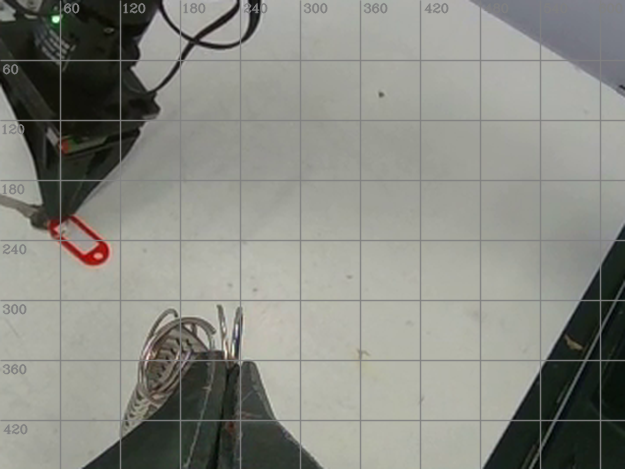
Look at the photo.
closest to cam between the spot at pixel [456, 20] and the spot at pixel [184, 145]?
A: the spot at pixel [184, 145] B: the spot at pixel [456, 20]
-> A
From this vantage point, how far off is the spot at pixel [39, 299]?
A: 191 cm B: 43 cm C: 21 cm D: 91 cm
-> B
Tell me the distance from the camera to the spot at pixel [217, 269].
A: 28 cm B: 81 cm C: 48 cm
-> C
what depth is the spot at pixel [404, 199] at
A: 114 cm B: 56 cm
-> B
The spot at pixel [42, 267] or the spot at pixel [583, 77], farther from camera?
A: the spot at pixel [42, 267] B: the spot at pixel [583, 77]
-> B
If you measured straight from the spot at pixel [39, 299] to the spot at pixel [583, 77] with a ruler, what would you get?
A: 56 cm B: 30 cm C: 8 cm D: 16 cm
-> A
